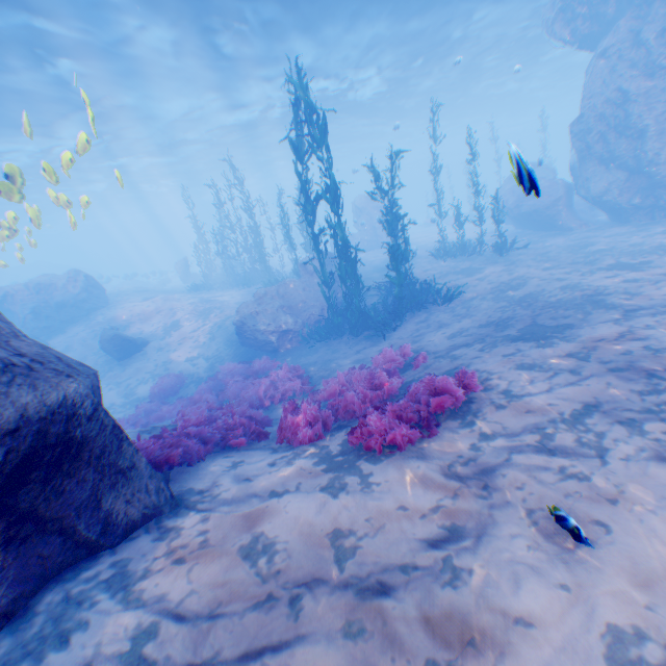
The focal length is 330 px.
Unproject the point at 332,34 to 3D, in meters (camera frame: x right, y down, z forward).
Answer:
(-0.03, -16.66, 18.61)

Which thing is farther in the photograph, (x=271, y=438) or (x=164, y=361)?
(x=164, y=361)

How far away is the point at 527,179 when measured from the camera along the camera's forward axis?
10.4 ft

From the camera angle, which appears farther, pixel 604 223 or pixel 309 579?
pixel 604 223

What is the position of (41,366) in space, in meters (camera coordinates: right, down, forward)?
(-2.95, 0.34, 3.36)

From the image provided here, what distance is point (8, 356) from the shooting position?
3.22m

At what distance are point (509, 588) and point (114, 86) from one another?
26.7 metres

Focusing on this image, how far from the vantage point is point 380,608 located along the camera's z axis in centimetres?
273

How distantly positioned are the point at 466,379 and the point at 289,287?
11298 mm

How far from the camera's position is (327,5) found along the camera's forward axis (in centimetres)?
1600

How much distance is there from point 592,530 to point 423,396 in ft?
8.26

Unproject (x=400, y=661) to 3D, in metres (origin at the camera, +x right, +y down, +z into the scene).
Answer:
(0.48, 2.36, 2.39)

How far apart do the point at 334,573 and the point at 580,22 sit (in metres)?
24.7

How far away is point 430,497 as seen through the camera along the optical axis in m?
3.67

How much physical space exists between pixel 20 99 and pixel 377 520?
27.1 m

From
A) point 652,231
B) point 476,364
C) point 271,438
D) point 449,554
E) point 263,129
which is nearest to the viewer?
point 449,554

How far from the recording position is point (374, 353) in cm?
1073

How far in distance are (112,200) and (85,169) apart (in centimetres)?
1962

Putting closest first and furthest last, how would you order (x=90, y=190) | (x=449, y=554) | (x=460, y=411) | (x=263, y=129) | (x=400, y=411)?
(x=449, y=554) → (x=400, y=411) → (x=460, y=411) → (x=263, y=129) → (x=90, y=190)

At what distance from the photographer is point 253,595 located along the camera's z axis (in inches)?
117

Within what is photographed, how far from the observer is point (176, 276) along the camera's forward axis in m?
48.6

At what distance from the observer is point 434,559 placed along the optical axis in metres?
3.03
